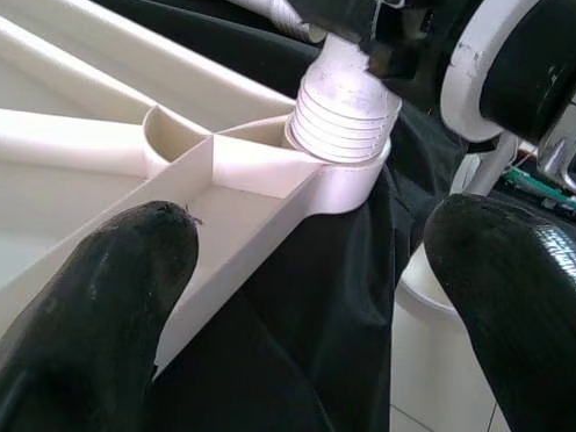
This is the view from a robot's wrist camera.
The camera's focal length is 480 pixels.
round corner socket (x, y):
(343, 171)
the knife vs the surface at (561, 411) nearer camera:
not found
